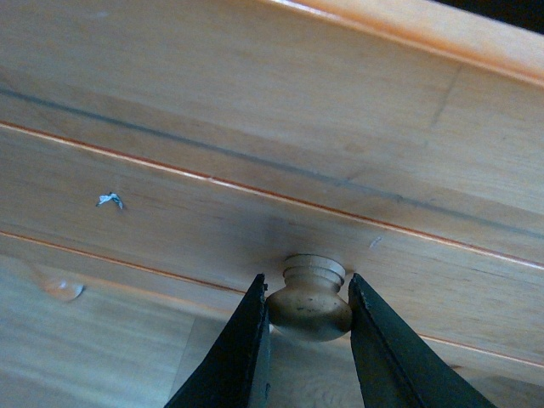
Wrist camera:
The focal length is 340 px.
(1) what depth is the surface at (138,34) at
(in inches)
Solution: 2.1
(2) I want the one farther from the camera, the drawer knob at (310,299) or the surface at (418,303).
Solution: surface at (418,303)
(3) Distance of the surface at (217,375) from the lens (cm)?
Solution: 6.3
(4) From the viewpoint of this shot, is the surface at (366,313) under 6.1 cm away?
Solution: nope
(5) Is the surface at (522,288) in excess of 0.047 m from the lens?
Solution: yep
